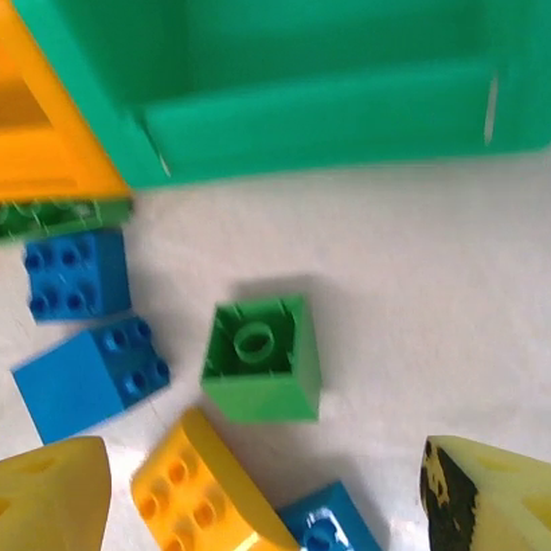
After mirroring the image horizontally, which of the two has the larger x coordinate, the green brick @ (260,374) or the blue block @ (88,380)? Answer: The blue block.
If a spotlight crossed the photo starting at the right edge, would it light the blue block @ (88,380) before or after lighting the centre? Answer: After.
